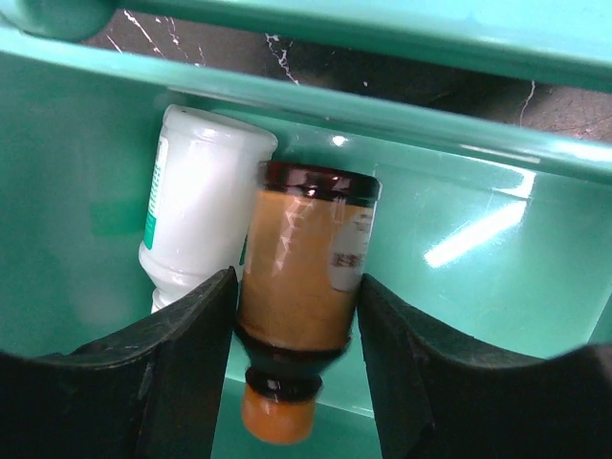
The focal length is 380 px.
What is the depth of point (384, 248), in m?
0.17
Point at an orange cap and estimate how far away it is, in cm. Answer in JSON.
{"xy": [279, 423], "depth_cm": 13.2}
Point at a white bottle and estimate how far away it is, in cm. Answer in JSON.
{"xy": [211, 153], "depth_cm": 13.2}
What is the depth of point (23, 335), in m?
0.11
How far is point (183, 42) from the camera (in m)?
0.17
